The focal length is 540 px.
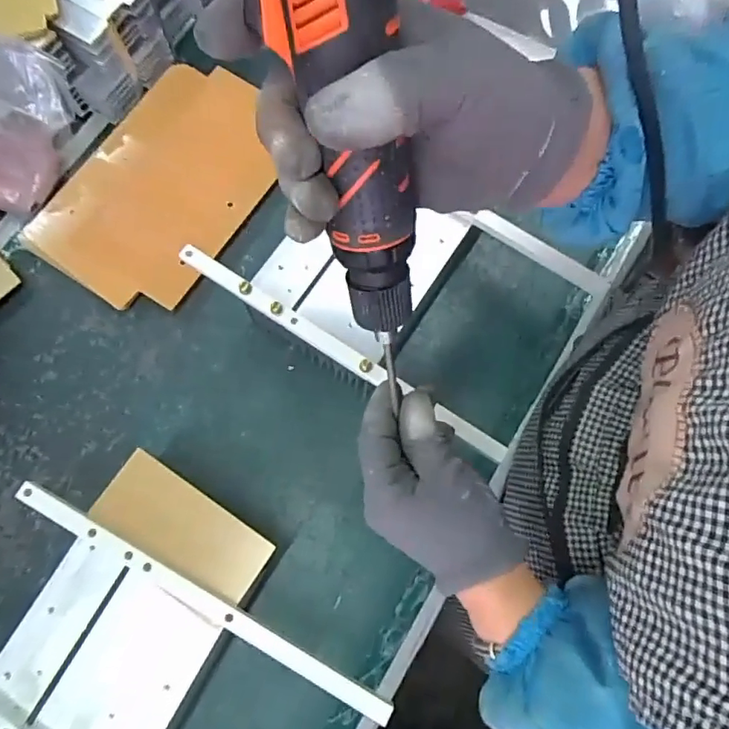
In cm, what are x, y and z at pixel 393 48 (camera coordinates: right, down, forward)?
(1.0, -10.8, 18.5)

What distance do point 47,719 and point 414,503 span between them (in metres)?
0.283

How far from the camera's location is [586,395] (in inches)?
14.03

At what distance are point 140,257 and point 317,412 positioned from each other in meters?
0.212

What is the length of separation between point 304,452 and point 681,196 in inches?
12.46

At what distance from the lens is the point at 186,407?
0.455 meters

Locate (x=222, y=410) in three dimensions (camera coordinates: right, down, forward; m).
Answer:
(-0.120, 0.039, 0.455)

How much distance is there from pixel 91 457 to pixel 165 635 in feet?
0.543

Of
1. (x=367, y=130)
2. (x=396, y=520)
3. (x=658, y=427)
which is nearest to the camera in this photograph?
(x=367, y=130)

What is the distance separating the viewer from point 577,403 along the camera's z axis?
1.177 ft

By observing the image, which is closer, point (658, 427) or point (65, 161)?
point (658, 427)

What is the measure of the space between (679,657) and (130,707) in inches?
13.09

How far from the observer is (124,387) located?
462 mm

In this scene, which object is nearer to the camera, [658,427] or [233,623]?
[658,427]

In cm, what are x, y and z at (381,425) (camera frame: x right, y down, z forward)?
(1.0, 3.7, 32.6)

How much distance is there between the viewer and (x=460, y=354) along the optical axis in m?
0.470

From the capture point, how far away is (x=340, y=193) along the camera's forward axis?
0.219 meters

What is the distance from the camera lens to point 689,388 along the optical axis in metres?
0.217

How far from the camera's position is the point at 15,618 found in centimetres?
41.4

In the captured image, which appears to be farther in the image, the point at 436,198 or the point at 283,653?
the point at 283,653

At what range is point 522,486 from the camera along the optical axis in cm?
42.2

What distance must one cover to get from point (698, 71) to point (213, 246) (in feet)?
1.242

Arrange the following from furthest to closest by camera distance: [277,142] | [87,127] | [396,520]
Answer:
[87,127] > [396,520] > [277,142]
